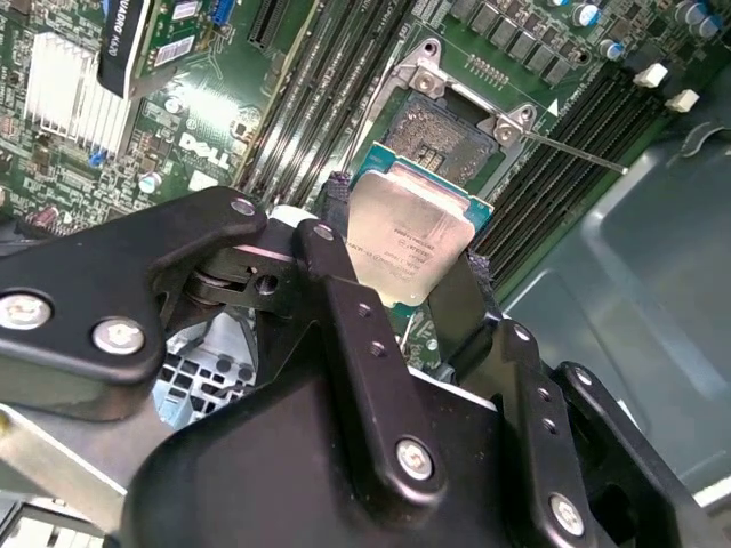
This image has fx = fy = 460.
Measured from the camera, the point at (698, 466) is 14.0 centimetres away.
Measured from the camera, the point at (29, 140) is 22.9 centimetres away.
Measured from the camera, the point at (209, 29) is 19.0 centimetres away.
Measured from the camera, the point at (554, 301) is 24.0 centimetres away.
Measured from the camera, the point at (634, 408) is 17.2 centimetres away.
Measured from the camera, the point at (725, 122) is 19.1 centimetres away.
